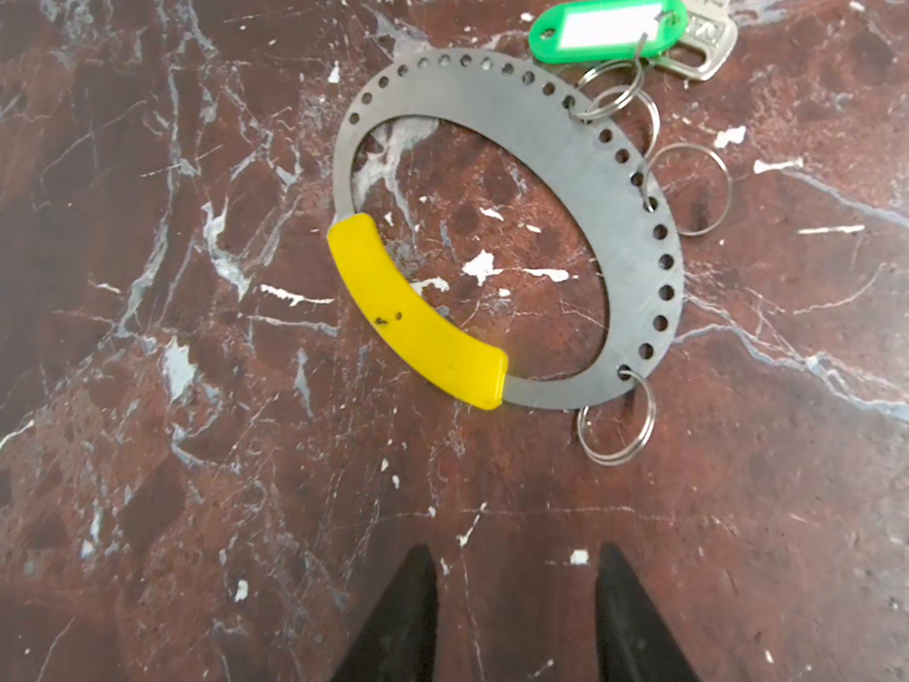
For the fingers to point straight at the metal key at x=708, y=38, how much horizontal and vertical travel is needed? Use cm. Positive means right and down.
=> 5.9, -8.2
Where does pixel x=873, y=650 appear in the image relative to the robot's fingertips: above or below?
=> below
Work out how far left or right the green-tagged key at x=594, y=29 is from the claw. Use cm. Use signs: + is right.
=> 2.6
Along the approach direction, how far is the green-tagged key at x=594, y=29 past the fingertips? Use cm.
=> 10.8
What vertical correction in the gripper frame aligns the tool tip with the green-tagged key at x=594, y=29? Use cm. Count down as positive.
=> -8.5
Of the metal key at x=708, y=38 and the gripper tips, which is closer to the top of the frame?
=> the metal key at x=708, y=38
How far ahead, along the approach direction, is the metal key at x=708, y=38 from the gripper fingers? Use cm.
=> 10.2
